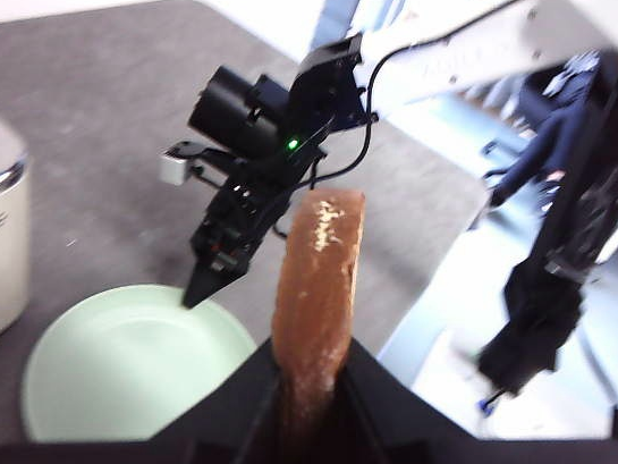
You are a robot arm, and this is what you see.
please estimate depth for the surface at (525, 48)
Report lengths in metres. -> about 0.404 m
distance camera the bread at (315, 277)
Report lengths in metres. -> about 0.101 m
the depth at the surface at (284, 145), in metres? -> about 0.454 m
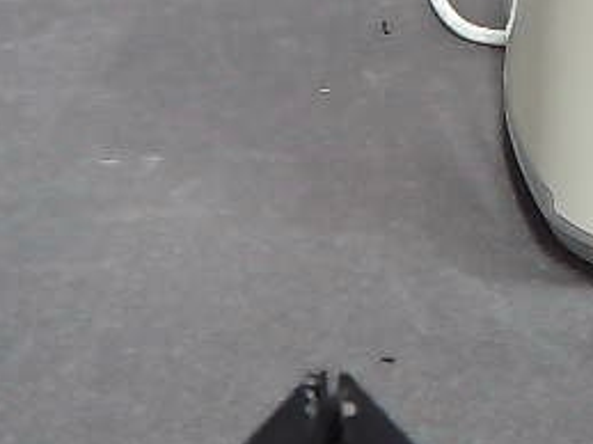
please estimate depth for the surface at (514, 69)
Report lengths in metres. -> about 0.374 m
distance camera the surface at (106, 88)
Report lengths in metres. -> about 0.486 m
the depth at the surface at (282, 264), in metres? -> about 0.361 m
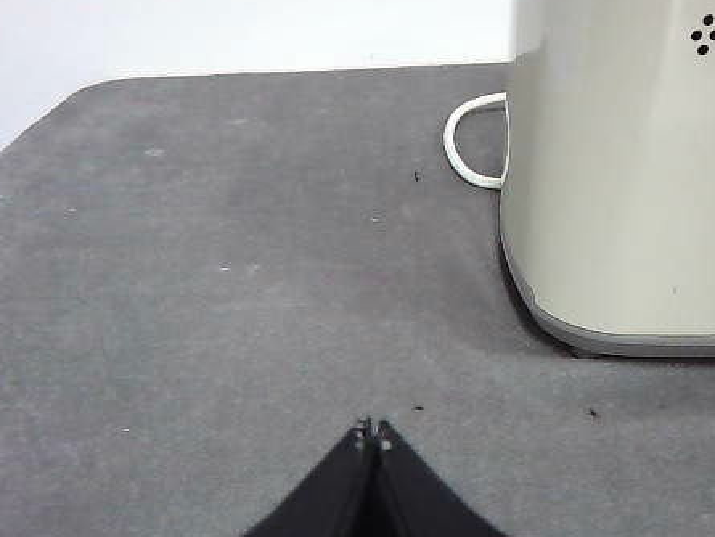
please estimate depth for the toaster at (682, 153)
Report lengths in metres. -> about 0.264 m
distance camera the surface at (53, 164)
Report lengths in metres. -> about 0.593 m
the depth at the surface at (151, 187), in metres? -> about 0.541 m
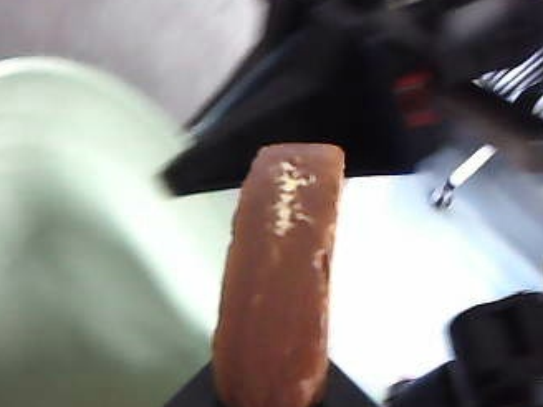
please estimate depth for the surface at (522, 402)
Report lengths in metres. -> about 0.479 m
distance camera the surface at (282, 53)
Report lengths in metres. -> about 0.257 m
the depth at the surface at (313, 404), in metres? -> about 0.105 m
